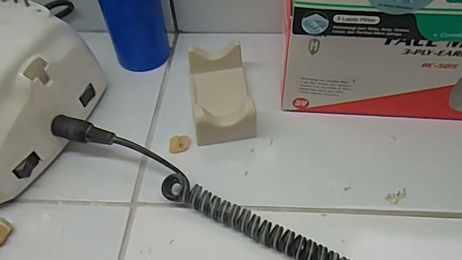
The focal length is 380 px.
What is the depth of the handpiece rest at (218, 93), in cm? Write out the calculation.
Endpoints: (192, 46), (206, 145)
Real size ≈ 8.0 cm
Apparent size = sqrt((206 - 192)^2 + (145 - 46)^2) = 100 px
Distance = focal length * real size / apparent size = 380 * 8.0 / 100 = 30.4 cm
